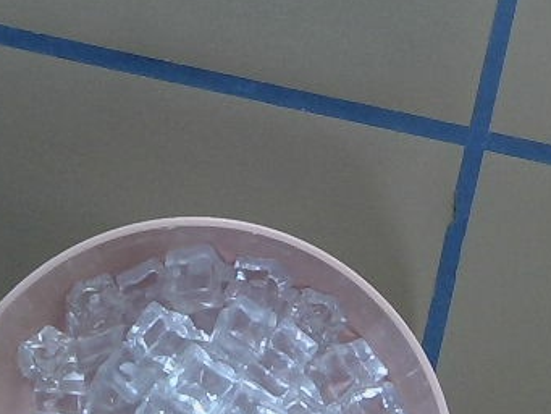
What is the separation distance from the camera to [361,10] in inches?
15.16

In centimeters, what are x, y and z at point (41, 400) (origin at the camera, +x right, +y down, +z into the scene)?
(-10.5, 8.7, 33.2)

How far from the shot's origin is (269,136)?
38.3 cm

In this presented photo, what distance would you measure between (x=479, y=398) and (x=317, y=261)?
0.15 m

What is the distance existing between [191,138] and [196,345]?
0.11m

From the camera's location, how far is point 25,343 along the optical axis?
32.3cm

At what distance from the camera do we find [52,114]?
0.38 m

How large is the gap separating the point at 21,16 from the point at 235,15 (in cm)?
10.9

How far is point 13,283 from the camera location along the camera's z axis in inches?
14.82

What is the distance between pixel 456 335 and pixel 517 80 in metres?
0.14

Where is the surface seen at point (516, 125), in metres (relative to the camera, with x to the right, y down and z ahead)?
(0.124, -0.042, 0.391)

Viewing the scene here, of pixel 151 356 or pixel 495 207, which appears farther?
pixel 495 207

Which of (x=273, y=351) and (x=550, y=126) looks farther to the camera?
(x=550, y=126)

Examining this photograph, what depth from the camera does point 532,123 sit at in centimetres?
39.2

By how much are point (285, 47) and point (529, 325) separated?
0.19 meters

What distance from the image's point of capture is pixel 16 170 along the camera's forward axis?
0.38 meters

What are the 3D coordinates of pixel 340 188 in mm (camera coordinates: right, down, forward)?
(33, -10, 386)

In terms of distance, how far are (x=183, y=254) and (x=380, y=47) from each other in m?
0.15

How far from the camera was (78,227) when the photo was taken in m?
0.38

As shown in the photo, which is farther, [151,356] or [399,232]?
[399,232]

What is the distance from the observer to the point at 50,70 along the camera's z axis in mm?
375
